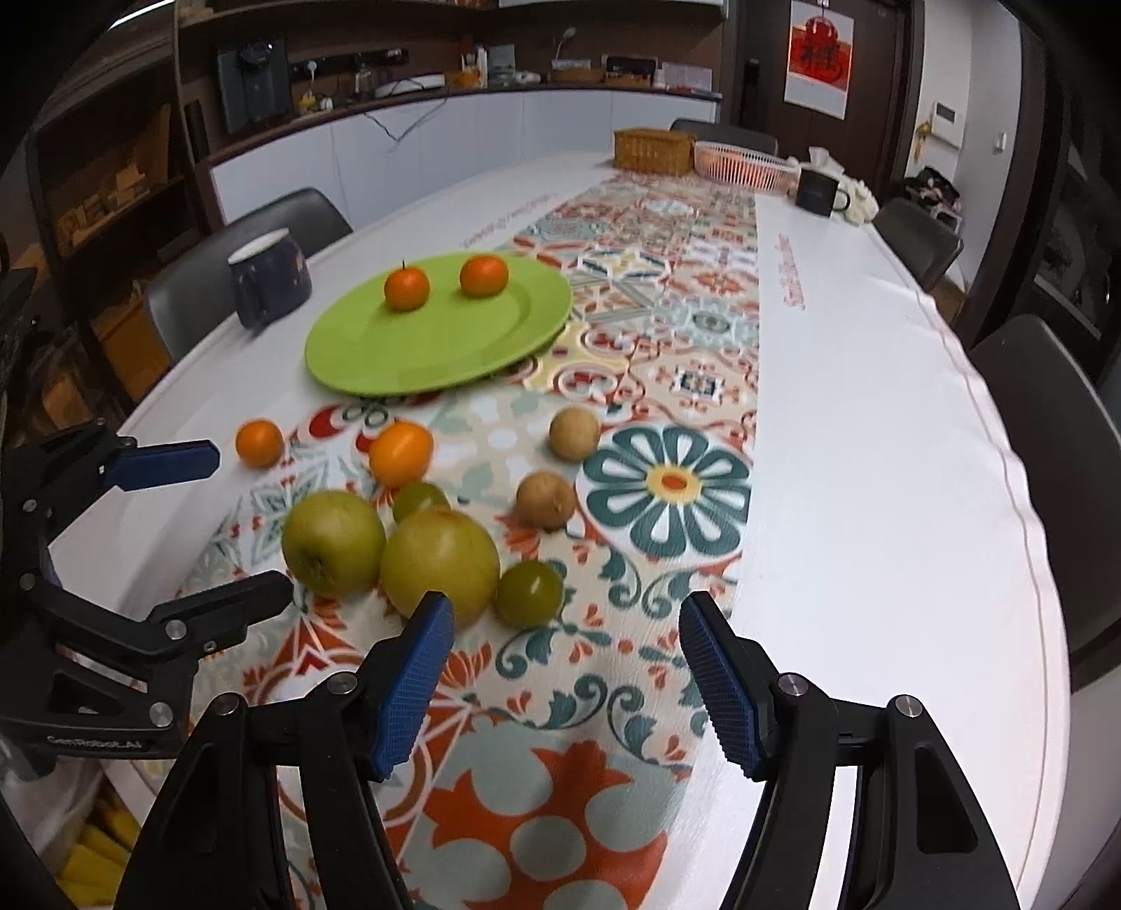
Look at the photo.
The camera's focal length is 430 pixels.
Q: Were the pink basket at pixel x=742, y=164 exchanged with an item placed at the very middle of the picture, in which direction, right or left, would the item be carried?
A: right
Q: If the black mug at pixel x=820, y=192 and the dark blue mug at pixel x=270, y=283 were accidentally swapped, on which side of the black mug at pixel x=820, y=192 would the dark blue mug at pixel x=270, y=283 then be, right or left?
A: right
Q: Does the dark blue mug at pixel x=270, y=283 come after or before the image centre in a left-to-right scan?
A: before
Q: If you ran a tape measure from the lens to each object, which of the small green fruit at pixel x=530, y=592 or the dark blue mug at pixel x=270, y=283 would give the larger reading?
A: the dark blue mug
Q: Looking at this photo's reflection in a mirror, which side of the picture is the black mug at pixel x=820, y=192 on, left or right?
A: left
